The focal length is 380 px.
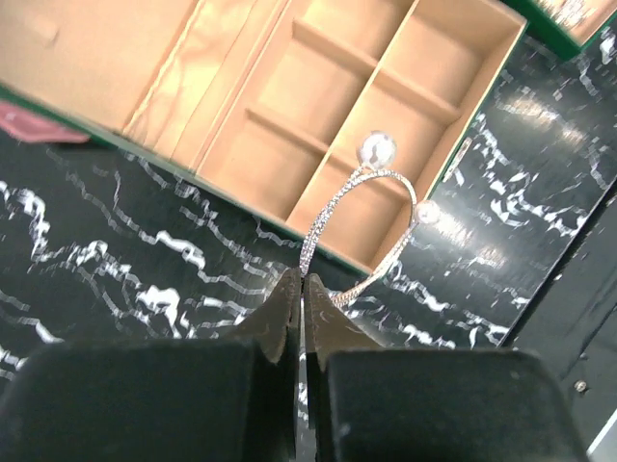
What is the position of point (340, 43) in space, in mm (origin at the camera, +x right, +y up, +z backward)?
(25, 156, -305)

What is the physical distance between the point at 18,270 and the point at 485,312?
0.44m

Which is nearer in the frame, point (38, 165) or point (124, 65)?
point (124, 65)

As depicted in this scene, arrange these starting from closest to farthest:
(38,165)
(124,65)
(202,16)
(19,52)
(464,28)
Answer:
(19,52) → (124,65) → (202,16) → (464,28) → (38,165)

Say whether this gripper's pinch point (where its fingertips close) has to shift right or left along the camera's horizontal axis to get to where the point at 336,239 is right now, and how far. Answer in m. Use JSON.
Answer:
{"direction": "right", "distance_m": 0.027}

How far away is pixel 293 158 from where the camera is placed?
13.40 inches

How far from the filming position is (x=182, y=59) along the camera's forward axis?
0.802ft

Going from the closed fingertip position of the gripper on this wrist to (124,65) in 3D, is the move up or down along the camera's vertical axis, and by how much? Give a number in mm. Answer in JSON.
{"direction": "up", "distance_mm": 117}

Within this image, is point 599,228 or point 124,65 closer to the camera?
point 124,65

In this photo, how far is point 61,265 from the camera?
13.79 inches

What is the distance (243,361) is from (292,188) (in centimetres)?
31.0

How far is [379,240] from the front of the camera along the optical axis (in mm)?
345

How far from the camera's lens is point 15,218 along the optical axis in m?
0.35

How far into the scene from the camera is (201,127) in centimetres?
28.6

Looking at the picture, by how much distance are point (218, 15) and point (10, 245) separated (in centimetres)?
28.8

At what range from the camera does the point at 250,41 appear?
0.28 m

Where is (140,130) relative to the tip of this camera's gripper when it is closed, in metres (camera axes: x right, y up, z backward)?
(-0.109, 0.088, -0.095)

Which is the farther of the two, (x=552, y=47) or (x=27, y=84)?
(x=552, y=47)

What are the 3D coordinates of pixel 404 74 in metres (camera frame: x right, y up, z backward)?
(0.085, 0.144, -0.337)

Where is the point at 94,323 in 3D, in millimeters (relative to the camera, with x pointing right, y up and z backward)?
(-204, -85, -354)

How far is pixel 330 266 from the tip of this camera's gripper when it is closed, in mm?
204

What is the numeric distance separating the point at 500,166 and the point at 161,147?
296 millimetres

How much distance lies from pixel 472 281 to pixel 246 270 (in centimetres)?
21.4

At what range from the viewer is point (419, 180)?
33.1 cm

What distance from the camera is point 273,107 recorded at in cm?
33.6

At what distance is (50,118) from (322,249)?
190 millimetres

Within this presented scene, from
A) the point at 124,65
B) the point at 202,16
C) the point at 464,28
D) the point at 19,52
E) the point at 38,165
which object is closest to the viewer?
the point at 19,52
